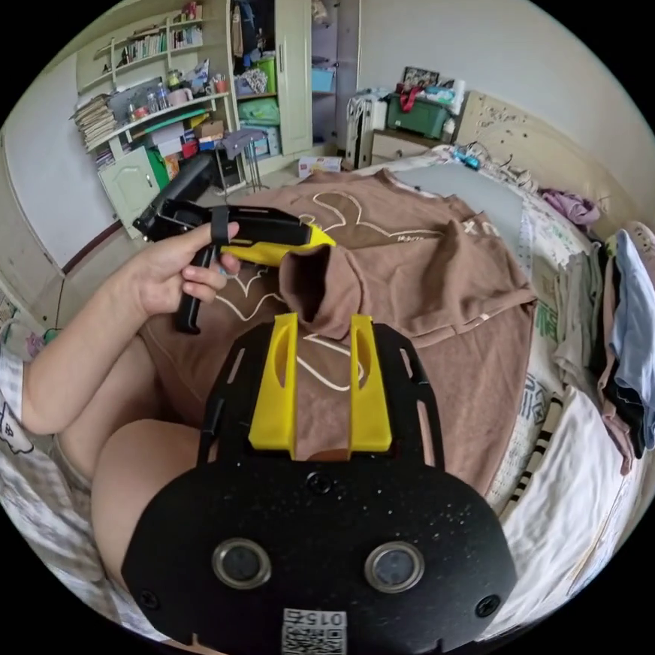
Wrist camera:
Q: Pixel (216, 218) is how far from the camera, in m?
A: 0.177 m
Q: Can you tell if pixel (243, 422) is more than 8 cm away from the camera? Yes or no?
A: no
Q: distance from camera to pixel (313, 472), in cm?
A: 4.8 cm
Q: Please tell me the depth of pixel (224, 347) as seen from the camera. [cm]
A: 22.8 cm
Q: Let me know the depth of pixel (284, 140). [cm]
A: 172.9 cm
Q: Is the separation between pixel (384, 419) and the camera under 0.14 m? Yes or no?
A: yes
